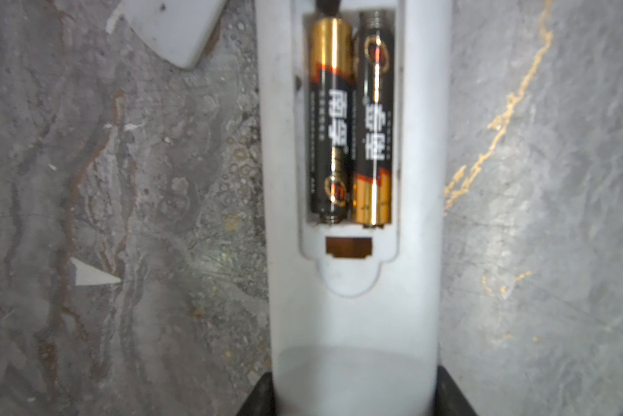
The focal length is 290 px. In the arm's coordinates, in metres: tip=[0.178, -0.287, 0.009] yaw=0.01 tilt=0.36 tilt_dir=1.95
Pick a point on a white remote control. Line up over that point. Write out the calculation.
White remote control: pixel (354, 321)
Spot straight below the gripper: (349, 389)
Offset right in the image ≈ 0.004 m
Offset up in the image ≈ 0.029 m
Image right, in the arm's axes = (cos(yaw), sin(yaw)) = (cos(0.01), sin(0.01)) = (1.000, 0.010)
Image up, in the arm's axes = (-sin(yaw), cos(yaw)) = (-0.010, 1.000)
Move = offset right × image right + offset up × image up = 0.004 × (1.000, 0.010) + 0.029 × (-0.010, 1.000) = (0.004, 0.029) m
Target = tip + move = (0.178, -0.287) + (0.004, 0.029) = (0.182, -0.258) m
Length of the move = √(0.004² + 0.029²) = 0.029 m
Lined up before moving (within 0.02 m)? 0.029 ≥ 0.02, so no
